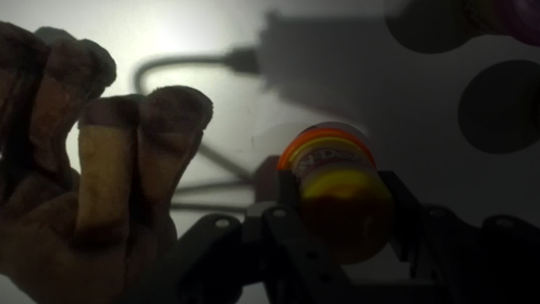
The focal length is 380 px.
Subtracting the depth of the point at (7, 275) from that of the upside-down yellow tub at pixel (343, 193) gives -48mm.
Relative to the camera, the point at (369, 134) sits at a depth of 218mm.
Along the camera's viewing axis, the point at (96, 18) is 201mm out.
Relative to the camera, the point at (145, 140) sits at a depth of 192mm.
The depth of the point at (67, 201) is 194mm.
